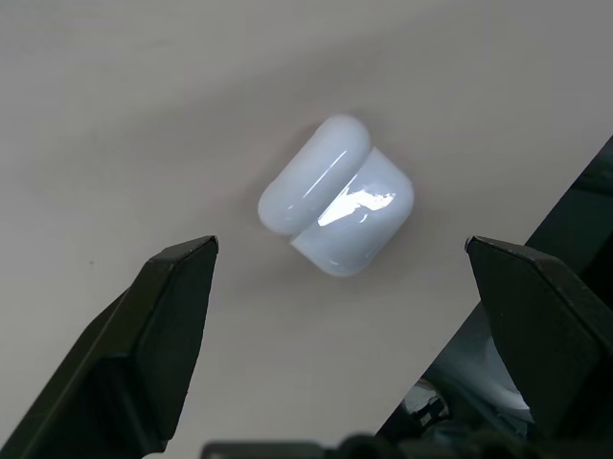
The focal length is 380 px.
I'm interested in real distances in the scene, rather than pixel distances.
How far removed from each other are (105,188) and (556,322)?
14.7 cm

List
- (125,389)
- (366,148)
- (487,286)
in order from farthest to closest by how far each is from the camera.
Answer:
1. (366,148)
2. (487,286)
3. (125,389)

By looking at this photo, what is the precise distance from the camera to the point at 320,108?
0.149 meters

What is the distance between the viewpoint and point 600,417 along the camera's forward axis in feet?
0.207

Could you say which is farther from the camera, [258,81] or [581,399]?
[258,81]

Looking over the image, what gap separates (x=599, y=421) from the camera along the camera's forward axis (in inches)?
2.49

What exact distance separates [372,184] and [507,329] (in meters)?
0.067

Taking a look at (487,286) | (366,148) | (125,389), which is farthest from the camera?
(366,148)

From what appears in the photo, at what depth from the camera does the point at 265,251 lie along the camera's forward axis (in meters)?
0.144

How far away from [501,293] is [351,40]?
113 millimetres

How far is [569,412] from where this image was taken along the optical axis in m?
0.065

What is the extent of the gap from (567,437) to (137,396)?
74 millimetres

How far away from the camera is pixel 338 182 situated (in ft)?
0.420

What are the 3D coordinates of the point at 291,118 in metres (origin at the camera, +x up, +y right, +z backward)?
(0.044, -0.006, -0.148)

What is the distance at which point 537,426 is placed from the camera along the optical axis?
0.238 feet

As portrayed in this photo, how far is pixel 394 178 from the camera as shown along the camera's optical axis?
0.138 metres

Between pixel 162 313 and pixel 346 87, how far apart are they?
0.117 metres

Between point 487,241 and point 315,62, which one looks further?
point 315,62

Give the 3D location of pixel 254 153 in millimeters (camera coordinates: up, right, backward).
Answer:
(30, -21, -147)

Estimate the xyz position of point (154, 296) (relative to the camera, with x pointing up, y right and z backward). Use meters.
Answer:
(-0.012, -0.028, -0.068)

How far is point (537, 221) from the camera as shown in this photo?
15.9 cm

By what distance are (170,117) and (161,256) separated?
3.24 inches

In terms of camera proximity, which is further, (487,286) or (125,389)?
(487,286)
